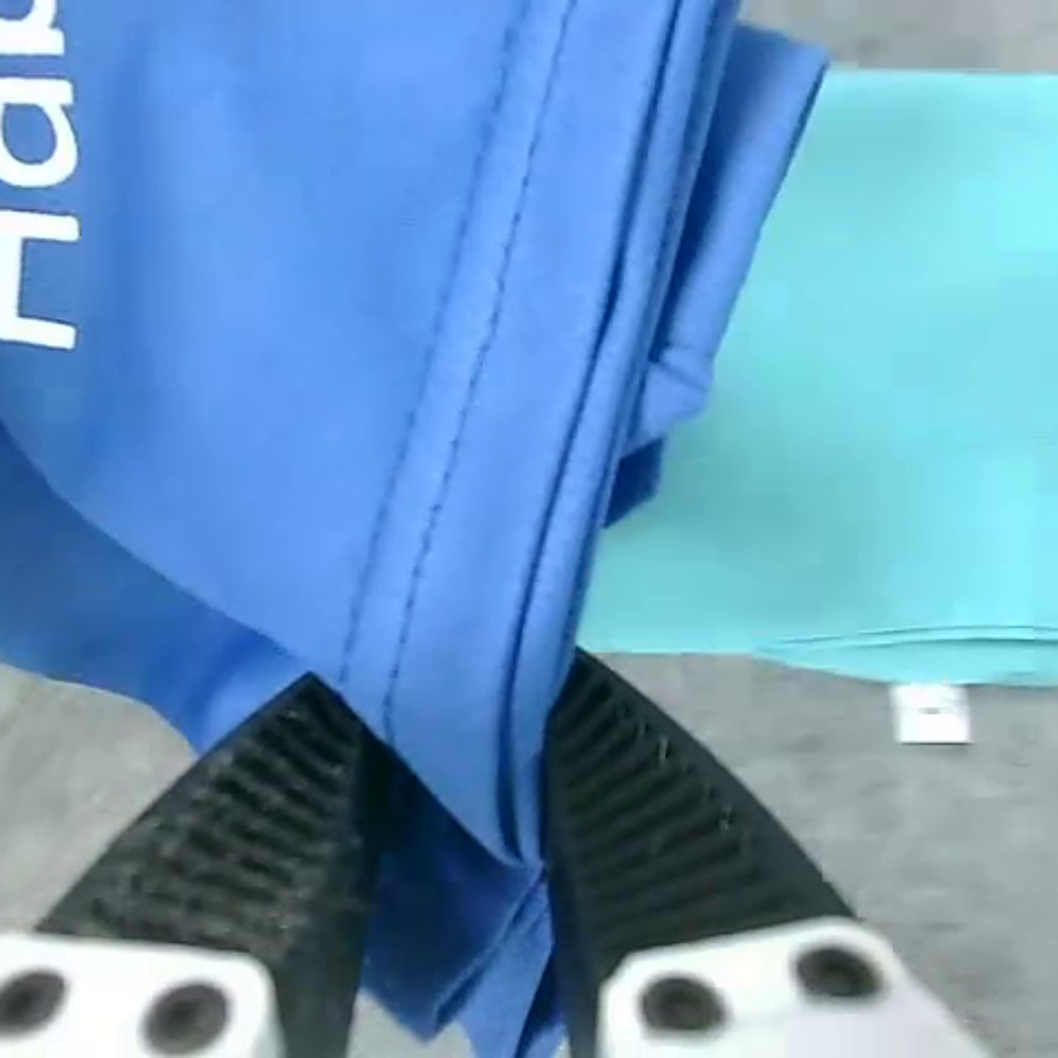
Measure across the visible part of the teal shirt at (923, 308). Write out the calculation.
True size ≈ 14.3 cm
Opposite edges: (860, 675), (965, 73)
Size in pixels = sqrt((965 - 860)^2 + (675 - 73)^2) = 611 px
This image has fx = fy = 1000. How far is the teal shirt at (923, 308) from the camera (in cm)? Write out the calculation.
Distance from the camera = focal length * true size / size in pixels = 1000 * 14.3 / 611 = 23.4 cm
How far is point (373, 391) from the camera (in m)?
0.101
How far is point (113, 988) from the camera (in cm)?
7.3
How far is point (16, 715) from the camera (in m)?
0.266
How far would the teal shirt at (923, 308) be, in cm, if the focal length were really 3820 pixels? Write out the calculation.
Distance from the camera = focal length * true size / size in pixels = 3820 * 14.3 / 611 = 89.4 cm
